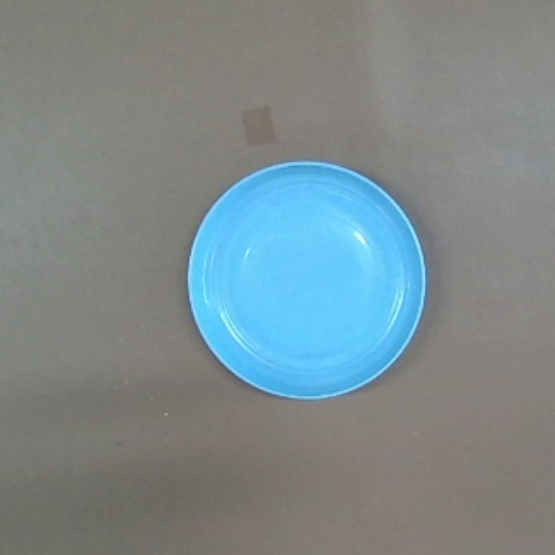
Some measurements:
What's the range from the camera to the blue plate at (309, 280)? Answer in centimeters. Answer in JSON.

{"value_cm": 57.0}

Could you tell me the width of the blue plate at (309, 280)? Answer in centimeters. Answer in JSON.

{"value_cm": 20.1}

